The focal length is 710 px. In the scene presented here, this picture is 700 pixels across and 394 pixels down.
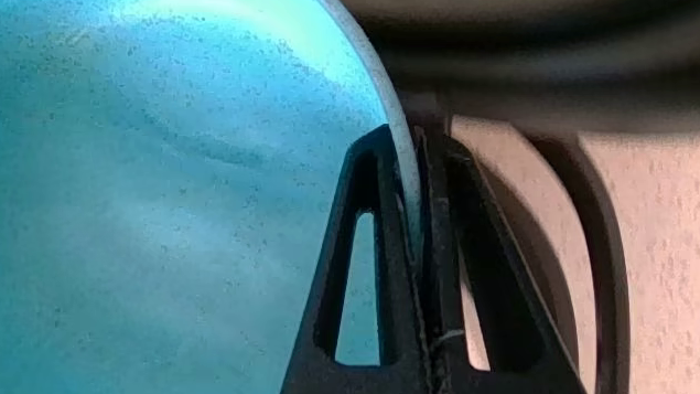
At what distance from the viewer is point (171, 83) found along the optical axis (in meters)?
0.17

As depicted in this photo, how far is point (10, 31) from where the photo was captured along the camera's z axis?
0.16m

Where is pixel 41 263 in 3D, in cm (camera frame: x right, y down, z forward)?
(-7.5, 1.6, 17.1)

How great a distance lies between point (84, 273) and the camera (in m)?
0.17

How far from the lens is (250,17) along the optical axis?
0.16 meters

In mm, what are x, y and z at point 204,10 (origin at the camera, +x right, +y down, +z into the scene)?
(-33, -42, 158)

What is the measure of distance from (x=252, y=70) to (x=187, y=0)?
21mm

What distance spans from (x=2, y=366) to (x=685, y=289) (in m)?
0.33

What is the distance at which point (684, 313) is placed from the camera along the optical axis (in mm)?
364

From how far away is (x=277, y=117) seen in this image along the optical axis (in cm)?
16.3

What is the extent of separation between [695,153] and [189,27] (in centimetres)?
31.9

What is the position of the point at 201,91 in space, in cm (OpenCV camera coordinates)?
(-3.5, -2.5, 16.6)

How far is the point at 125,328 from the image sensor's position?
171mm

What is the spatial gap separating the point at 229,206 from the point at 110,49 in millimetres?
46

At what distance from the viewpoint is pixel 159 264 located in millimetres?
174

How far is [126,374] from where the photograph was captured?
168mm
